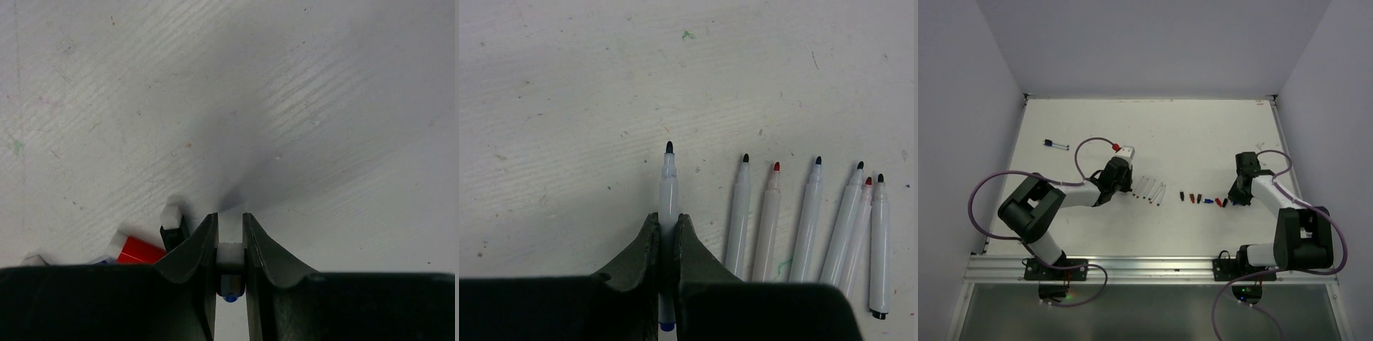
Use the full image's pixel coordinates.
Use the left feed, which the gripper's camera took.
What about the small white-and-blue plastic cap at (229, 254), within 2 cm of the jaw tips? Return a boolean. false
